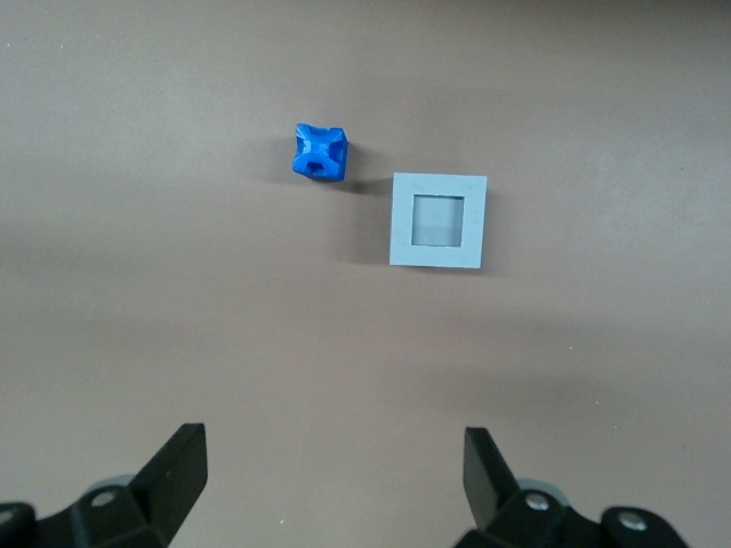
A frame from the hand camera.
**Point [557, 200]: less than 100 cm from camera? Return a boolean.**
True

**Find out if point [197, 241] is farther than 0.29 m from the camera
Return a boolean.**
True

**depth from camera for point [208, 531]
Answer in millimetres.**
The depth is 571 mm.

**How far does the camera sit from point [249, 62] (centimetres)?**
It's 48.3 cm away.

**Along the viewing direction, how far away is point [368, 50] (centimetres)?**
I'd say 48.1 cm.

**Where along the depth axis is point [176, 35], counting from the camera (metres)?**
0.478 m or so.

